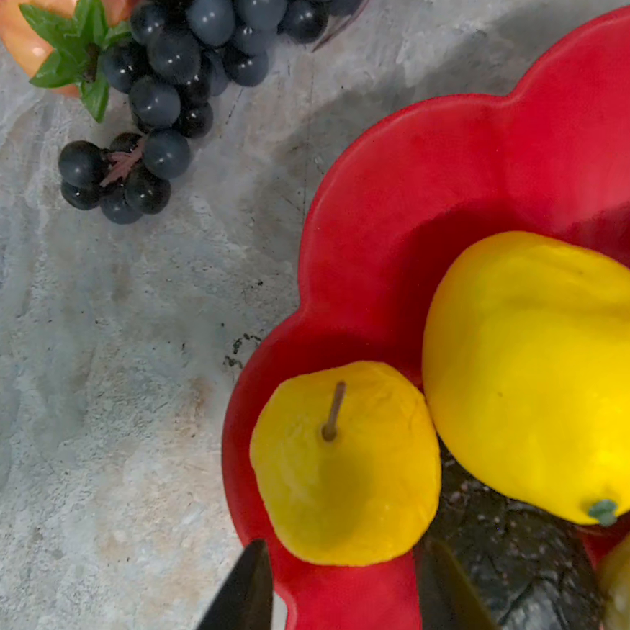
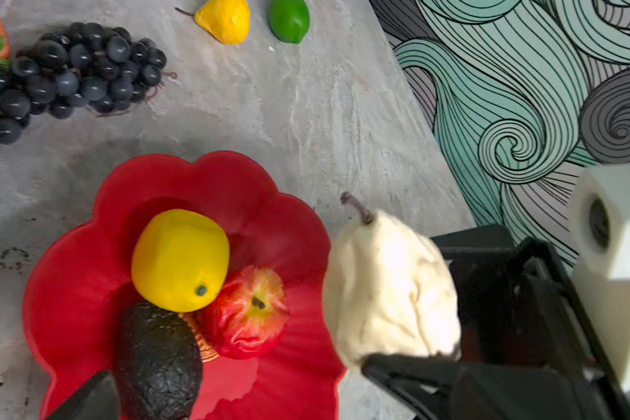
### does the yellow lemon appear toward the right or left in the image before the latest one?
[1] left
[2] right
[2]

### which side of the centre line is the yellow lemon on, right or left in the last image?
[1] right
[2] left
[2]

